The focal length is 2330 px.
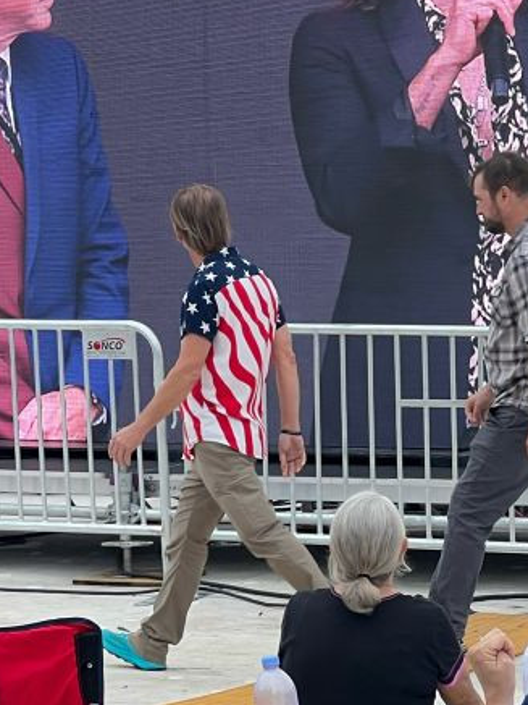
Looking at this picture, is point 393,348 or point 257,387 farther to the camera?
point 393,348

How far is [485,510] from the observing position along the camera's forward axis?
339 inches

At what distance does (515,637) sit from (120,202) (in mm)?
3312

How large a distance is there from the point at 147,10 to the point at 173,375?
3274 millimetres

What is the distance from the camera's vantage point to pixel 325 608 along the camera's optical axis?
638 cm

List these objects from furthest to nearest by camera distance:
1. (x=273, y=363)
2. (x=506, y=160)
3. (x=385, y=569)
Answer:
(x=273, y=363)
(x=506, y=160)
(x=385, y=569)

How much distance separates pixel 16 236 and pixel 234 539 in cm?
194

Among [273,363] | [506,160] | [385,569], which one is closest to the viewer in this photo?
[385,569]

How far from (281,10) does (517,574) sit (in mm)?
2991

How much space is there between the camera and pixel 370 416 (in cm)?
1086

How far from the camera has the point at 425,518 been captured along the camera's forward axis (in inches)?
438

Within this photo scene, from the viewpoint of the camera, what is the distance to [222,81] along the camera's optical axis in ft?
38.0

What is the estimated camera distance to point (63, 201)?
1178 centimetres

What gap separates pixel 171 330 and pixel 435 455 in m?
1.48

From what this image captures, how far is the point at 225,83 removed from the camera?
11565mm

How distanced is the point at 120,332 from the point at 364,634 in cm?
526

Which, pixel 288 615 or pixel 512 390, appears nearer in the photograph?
pixel 288 615

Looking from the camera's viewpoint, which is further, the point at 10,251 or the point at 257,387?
the point at 10,251

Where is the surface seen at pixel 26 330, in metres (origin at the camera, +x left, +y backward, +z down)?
(1.19, -11.70, -0.11)

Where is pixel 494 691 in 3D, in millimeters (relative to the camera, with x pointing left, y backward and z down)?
(-430, -4406, 631)

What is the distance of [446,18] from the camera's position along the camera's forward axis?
11.1 m

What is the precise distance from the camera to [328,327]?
11.1 m

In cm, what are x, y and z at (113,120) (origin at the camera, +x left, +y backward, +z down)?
(76, -1172, -117)
